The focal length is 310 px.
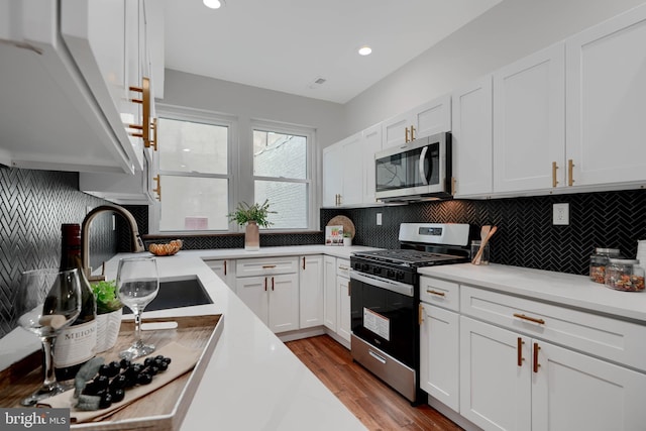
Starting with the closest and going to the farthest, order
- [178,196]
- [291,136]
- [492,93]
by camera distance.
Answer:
1. [492,93]
2. [178,196]
3. [291,136]

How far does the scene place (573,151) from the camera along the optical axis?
1535mm

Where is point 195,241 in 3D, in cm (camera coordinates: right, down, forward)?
(-136, 28, 329)

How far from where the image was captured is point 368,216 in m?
3.61

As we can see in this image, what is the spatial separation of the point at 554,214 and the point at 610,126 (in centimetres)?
63

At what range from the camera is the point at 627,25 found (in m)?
1.35

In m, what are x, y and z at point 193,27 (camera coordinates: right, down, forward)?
(-1.05, -1.52, 2.50)

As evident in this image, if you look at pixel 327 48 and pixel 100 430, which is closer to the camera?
pixel 100 430

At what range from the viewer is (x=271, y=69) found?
3.17 m

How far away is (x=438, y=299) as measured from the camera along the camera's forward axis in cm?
188

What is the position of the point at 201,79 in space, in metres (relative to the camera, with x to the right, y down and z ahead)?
(-1.30, -1.46, 3.30)

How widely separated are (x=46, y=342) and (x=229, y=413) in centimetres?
36

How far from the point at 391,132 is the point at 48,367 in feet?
8.67

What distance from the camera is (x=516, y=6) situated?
2139mm

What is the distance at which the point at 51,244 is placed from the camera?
1112mm

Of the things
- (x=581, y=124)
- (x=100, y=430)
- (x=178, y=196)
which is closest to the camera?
(x=100, y=430)

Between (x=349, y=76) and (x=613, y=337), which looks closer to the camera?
(x=613, y=337)

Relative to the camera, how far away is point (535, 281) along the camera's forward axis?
1.61 metres

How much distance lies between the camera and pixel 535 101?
1.70 m

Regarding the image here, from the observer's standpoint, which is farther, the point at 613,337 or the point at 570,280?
the point at 570,280

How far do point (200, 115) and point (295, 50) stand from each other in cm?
130

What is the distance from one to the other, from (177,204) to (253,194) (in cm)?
83

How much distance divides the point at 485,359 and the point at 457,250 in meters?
0.92
